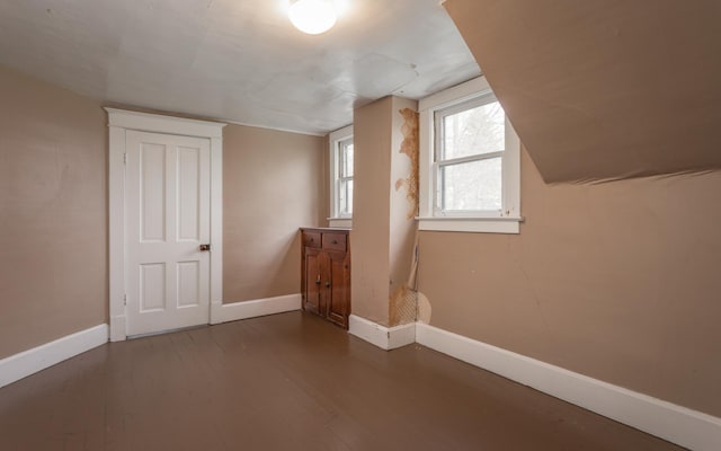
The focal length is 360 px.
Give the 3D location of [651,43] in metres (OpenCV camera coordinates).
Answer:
(1.16, -0.73, 1.43)

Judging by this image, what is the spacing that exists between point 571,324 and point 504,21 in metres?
1.78

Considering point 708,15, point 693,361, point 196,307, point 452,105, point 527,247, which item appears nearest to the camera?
point 708,15

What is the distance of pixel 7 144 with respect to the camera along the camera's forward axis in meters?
2.52

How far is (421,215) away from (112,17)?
2487mm

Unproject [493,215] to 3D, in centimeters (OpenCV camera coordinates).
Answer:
(98, -7, 265)

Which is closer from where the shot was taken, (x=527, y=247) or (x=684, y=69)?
(x=684, y=69)

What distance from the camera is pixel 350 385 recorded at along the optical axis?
7.99 feet

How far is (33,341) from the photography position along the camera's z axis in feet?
8.73

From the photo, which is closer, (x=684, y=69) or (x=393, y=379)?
(x=684, y=69)

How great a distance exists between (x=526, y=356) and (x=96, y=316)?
3.56 m

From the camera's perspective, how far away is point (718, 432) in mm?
1699

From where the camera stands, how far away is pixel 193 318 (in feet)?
12.3

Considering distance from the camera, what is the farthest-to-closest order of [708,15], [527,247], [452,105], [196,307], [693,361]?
[196,307], [452,105], [527,247], [693,361], [708,15]

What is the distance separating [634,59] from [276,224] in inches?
141

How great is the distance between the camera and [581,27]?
151cm

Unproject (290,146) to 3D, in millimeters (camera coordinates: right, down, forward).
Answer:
(-856, -966, 4371)

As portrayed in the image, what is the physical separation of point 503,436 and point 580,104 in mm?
1743

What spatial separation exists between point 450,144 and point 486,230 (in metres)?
0.81

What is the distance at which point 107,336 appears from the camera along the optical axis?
129 inches

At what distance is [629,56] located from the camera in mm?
1519

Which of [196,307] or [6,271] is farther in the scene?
[196,307]

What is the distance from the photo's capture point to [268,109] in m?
3.53
